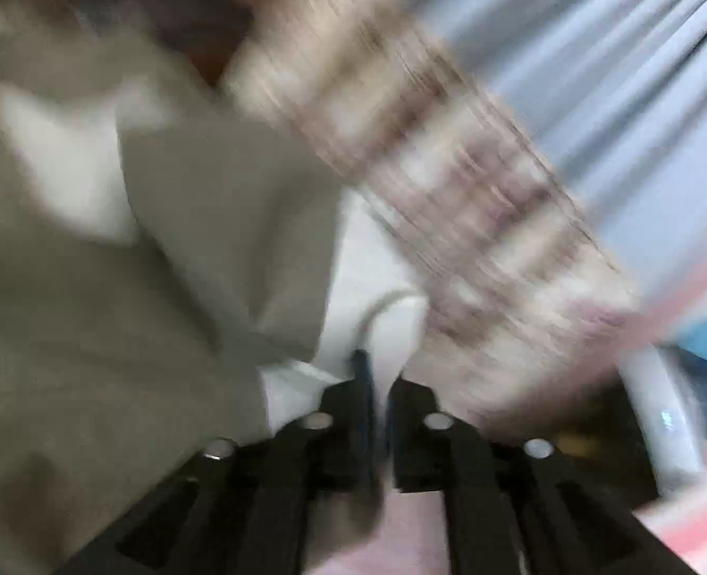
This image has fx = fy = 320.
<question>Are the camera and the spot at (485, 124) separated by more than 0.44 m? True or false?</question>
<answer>false</answer>
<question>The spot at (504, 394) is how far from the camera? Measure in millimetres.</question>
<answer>582</answer>
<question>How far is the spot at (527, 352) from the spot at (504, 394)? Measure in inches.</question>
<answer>4.7</answer>
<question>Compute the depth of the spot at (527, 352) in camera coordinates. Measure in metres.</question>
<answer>0.519</answer>
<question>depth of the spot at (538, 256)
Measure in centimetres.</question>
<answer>41.7</answer>
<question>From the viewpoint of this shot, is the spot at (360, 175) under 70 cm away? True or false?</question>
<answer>true</answer>
